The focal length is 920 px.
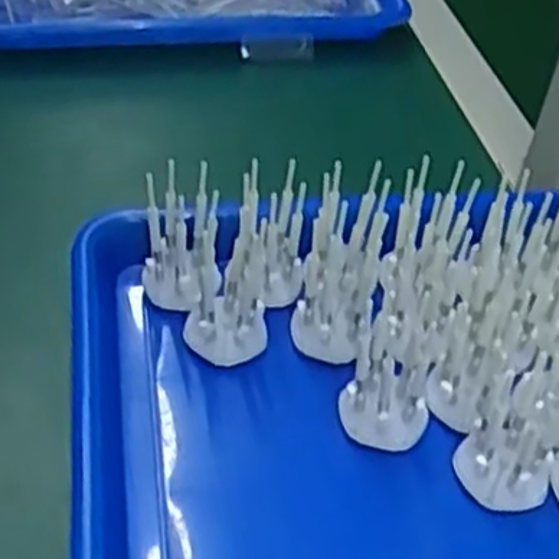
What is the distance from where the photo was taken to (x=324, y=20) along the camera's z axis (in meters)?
0.673

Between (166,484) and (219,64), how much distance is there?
38.1cm

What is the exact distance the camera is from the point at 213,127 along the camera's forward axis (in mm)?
656

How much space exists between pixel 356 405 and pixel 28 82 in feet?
1.210

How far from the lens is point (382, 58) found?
69.2 centimetres

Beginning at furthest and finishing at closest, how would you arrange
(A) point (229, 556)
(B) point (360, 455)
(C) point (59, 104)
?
(C) point (59, 104)
(B) point (360, 455)
(A) point (229, 556)

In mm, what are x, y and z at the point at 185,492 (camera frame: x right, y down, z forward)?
(-40, 89, 389)

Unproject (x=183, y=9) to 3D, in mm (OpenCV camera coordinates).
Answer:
(-72, -202, 674)

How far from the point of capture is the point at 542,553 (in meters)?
0.380

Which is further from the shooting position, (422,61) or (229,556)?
(422,61)

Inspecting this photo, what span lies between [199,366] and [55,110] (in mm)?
268

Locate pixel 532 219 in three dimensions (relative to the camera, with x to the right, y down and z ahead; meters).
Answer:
(0.120, -0.029, 0.440)

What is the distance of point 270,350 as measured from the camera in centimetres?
44.3

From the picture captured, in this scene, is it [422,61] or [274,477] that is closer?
[274,477]

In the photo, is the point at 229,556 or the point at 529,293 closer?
the point at 229,556

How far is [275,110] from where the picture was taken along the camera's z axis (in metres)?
0.671

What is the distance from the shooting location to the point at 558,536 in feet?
1.264

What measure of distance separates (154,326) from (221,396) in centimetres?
5.4

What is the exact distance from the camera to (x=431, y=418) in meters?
0.412

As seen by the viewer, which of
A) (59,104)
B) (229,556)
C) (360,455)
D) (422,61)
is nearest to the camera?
(229,556)

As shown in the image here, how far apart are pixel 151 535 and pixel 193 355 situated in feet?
0.322

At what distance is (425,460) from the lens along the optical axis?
0.403 meters
